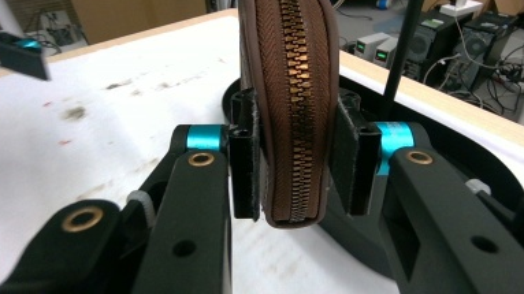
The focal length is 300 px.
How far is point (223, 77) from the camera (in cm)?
42.3
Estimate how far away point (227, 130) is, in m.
0.09
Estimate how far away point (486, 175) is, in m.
0.25
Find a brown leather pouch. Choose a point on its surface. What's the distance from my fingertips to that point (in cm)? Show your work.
Where the fingertips would meet: pixel (292, 146), depth ≈ 11.2 cm
Brown leather pouch: pixel (287, 29), depth ≈ 9.5 cm
Ahead = object depth - fingertip depth = 9.5 - 11.2 = -1.7 cm
Right of the fingertips ≈ -0.3 cm
Down from the fingertips ≈ -3.9 cm
Straight-line distance = sqrt(ahead^2 + right^2 + down^2) = sqrt((-1.7)^2 + (-0.3)^2 + (-3.9)^2) = 4.3 cm
